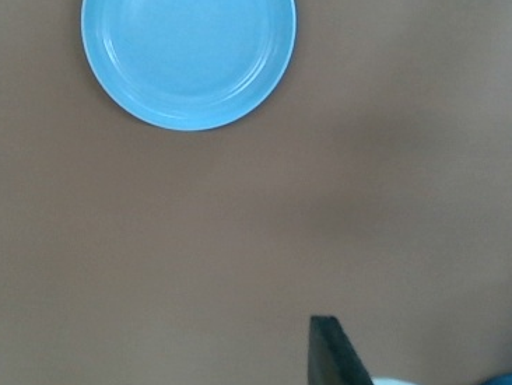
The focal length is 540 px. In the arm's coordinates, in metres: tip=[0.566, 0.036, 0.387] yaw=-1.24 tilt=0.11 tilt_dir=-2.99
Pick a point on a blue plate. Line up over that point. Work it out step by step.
Blue plate: pixel (190, 23)
Going straight down, the gripper lands at: (183, 105)
Error right in the image ≈ 0.008 m
Error up in the image ≈ 0.080 m
Image right, in the arm's axes = (cos(yaw), sin(yaw)) = (cos(-1.24), sin(-1.24)) = (0.325, -0.946)
Image up, in the arm's axes = (-sin(yaw), cos(yaw)) = (0.946, 0.325)
Move = error right × image right + error up × image up = 0.008 × (0.325, -0.946) + 0.080 × (0.946, 0.325) = (0.078, 0.018) m
Goal = tip + move = (0.566, 0.036) + (0.078, 0.018) = (0.644, 0.054) m
Length of the move = √(0.078² + 0.018²) = 0.080 m
Lined up already (within 0.02 m)? 0.080 ≥ 0.02, so no
